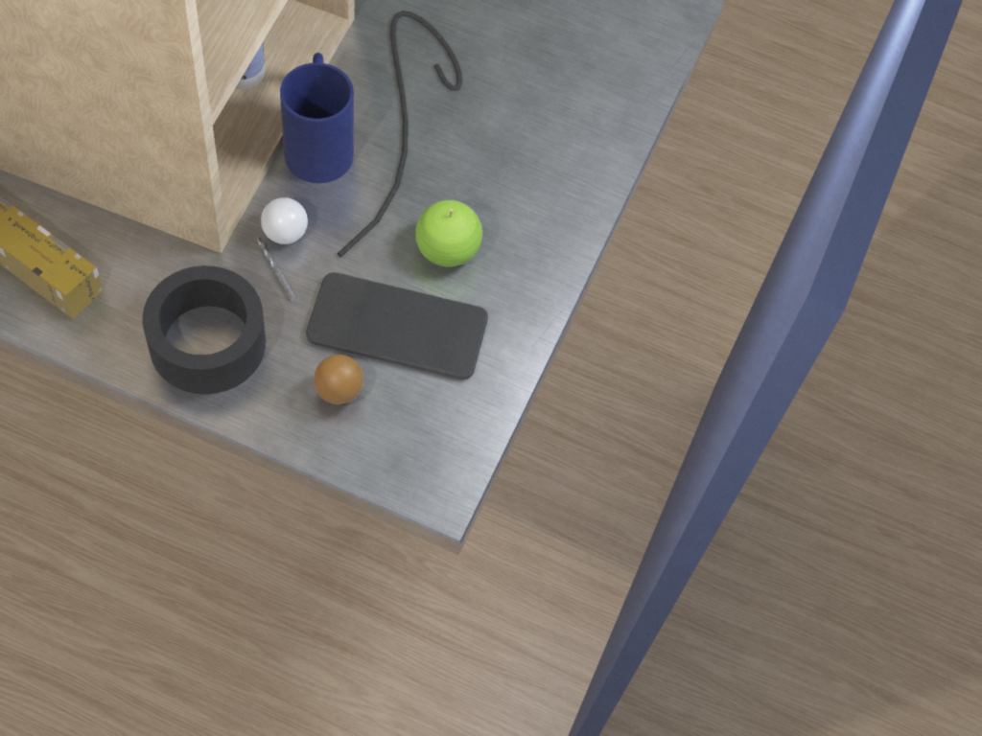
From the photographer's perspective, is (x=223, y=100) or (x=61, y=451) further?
(x=61, y=451)

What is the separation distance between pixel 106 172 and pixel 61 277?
10.5cm

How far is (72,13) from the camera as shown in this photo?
1170 millimetres

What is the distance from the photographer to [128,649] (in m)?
2.010

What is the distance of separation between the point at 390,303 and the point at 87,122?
31.0 centimetres

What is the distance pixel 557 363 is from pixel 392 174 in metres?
0.840

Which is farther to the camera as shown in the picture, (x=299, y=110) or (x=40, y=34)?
(x=299, y=110)

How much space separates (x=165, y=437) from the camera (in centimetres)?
215.6

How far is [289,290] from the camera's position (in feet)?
4.560

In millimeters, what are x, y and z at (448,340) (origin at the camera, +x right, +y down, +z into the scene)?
(-39, -25, 1376)

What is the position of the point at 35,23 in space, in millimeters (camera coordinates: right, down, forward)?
(-361, -274, 1200)

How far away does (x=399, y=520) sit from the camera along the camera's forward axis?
131.1 centimetres

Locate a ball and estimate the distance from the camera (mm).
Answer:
[284, 220], 1385 mm

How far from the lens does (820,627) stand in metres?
2.102

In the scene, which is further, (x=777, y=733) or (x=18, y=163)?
(x=777, y=733)

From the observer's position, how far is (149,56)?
1.180 meters

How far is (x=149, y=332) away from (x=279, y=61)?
343 millimetres

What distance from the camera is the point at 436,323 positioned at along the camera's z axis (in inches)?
54.46
